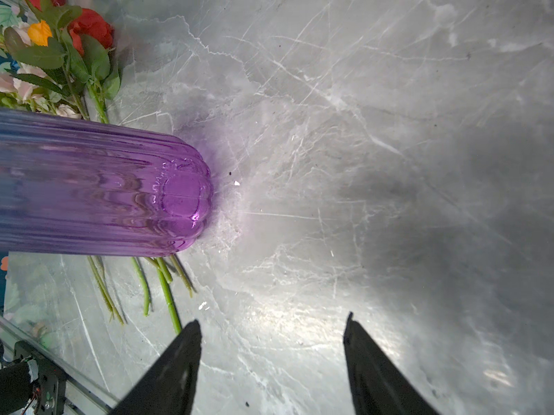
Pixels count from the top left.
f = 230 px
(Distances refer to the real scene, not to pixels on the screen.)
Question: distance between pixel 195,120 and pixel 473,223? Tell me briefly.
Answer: About 0.239 metres.

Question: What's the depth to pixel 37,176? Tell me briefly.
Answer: Depth: 0.133 metres.

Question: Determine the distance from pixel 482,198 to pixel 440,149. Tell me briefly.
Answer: It comes to 0.032 metres.

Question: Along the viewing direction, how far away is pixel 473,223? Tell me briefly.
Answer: Pixel 473,223 sits about 0.130 metres away.

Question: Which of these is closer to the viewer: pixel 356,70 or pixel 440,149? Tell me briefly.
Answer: Pixel 440,149 is in front.

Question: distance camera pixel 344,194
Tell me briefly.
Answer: Somewhere near 0.163 metres.

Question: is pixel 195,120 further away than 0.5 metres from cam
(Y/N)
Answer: N

